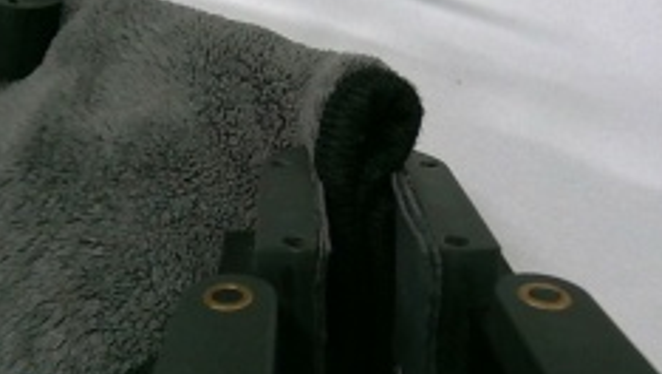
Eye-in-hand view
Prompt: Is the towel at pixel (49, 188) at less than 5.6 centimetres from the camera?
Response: no

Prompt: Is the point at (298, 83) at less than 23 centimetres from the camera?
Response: yes

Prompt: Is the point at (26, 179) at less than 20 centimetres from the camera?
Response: yes

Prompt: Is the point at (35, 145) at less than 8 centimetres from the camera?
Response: no

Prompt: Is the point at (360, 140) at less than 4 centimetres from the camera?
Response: no

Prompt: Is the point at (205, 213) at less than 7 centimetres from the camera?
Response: no

